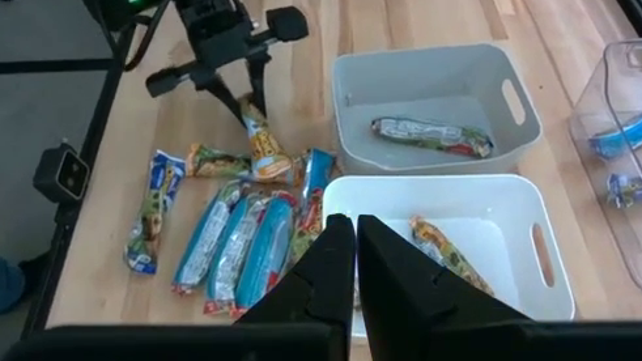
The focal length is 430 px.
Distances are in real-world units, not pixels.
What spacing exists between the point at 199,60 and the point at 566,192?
41.9cm

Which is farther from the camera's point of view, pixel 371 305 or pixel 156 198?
pixel 156 198

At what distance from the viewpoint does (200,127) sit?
522 mm

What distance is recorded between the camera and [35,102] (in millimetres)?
1620

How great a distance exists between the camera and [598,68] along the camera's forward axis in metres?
0.439

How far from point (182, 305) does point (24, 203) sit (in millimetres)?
1307

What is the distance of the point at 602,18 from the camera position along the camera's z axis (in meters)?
0.607

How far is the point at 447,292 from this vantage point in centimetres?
6.7

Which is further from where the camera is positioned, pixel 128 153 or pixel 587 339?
pixel 128 153

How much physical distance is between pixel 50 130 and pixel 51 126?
0.063 feet

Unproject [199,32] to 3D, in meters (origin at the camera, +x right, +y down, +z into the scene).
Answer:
(-0.119, -0.145, 0.410)

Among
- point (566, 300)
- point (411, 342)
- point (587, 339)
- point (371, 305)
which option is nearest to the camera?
point (587, 339)

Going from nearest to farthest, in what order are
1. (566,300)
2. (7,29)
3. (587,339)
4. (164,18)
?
1. (587,339)
2. (566,300)
3. (164,18)
4. (7,29)

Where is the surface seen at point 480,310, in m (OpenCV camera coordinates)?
(0.023, 0.019, 0.062)

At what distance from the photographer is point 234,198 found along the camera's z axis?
0.445 metres

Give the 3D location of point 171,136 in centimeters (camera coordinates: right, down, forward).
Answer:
(-18.1, -5.3, 51.5)

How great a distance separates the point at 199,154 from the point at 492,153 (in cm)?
32.3

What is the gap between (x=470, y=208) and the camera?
1.407 ft

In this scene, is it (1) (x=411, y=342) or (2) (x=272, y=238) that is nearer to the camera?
(1) (x=411, y=342)

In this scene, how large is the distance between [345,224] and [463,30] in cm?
58.4

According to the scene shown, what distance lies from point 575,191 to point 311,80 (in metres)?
0.339

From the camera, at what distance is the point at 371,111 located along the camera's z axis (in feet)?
1.689

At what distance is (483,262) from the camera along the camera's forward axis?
1.382 ft
